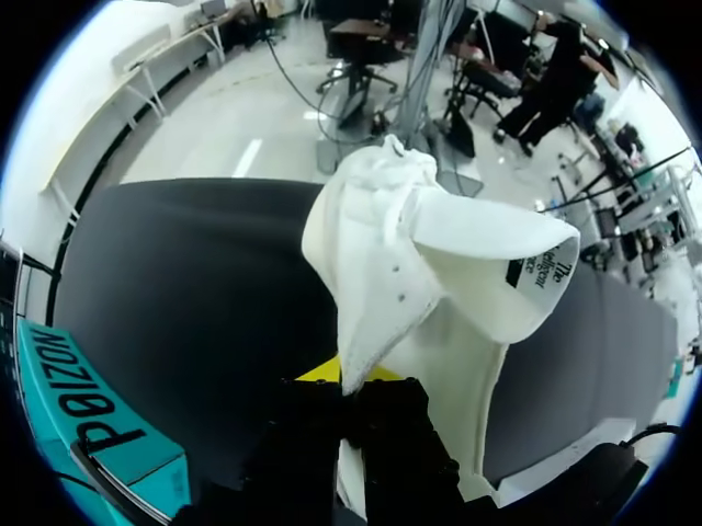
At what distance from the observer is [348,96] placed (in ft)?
3.175

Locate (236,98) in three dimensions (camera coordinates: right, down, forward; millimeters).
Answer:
(-1063, -1572, 1498)

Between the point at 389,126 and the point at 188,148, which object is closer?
the point at 389,126

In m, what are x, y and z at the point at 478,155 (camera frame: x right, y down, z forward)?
(0.937, -0.843, 1.379)

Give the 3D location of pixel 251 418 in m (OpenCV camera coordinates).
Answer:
(-0.104, 0.155, 0.188)

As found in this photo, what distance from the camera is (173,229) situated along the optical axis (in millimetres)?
249

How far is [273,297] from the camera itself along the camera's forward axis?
23.1cm

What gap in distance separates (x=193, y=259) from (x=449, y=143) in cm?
111.9

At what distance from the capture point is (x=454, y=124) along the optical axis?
33.59 inches

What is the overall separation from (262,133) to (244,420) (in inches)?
65.22

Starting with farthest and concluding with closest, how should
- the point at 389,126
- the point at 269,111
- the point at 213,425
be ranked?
1. the point at 269,111
2. the point at 389,126
3. the point at 213,425

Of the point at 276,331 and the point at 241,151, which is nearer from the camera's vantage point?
the point at 276,331

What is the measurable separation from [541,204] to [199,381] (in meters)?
2.077

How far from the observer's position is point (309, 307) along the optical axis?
0.755ft

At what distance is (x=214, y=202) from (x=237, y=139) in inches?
57.17

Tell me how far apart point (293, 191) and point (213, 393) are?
0.259m

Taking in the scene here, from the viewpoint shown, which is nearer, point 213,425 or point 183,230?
point 213,425

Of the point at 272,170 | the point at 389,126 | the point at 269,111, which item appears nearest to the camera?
the point at 389,126

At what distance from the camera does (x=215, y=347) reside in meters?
0.208

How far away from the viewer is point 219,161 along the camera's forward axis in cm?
122.6

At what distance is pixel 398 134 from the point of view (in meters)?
0.896

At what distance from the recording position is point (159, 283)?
0.225 m

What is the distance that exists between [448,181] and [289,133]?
1.071 metres
